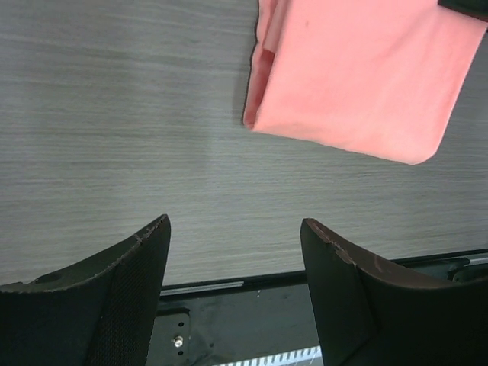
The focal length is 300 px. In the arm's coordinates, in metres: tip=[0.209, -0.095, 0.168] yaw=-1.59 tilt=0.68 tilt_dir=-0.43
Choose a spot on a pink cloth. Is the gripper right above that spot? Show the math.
Pink cloth: at (363, 76)
Where the gripper would land: (190, 162)
Gap right in the picture ≈ 0.165 m
Gap up in the picture ≈ 0.082 m
Picture right, in the arm's axes = (cos(yaw), sin(yaw)) = (cos(-1.59), sin(-1.59)) = (-0.019, -1.000)
Picture up, in the arm's axes = (-sin(yaw), cos(yaw)) = (1.000, -0.019)
Move = gap right · picture right + gap up · picture up = 0.165 · (-0.019, -1.000) + 0.082 · (1.000, -0.019) = (0.079, -0.167) m
New position = tip + move = (0.209, -0.095) + (0.079, -0.167) = (0.288, -0.262) m
Distance to move = √(0.079² + (-0.167)²) = 0.185 m
Lined up (within 0.02 m)? 0.185 ≥ 0.02, so no
